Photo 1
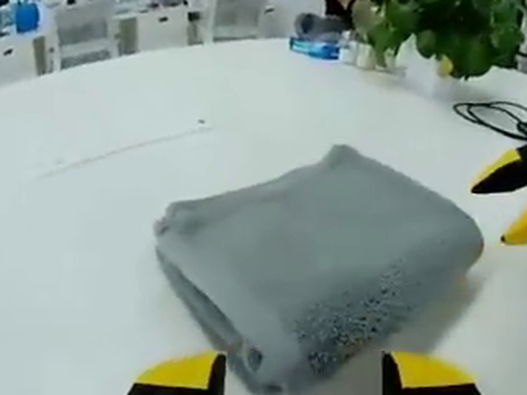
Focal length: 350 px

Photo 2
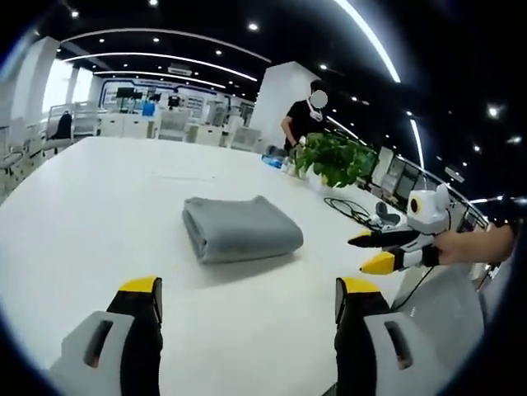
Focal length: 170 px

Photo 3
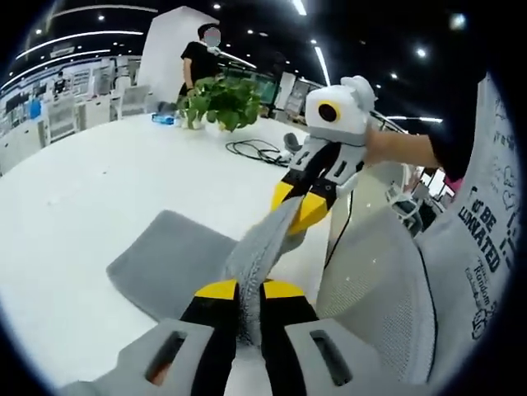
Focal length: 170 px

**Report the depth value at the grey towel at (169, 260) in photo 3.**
9.6 in

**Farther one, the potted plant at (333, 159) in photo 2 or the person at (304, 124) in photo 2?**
the person

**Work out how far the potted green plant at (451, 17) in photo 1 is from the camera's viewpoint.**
21.3 in

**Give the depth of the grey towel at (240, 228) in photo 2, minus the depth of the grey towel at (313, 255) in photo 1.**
2.4 in

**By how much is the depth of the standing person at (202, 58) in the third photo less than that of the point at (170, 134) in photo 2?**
45.9 in

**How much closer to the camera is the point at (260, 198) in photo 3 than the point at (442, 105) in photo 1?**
5.4 in

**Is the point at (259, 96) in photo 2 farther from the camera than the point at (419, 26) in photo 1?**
yes

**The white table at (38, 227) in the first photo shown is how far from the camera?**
10.8 in

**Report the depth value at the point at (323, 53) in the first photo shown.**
33.6 in

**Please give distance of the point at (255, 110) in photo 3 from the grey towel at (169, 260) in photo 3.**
25.8 in

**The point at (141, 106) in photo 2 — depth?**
161.1 in

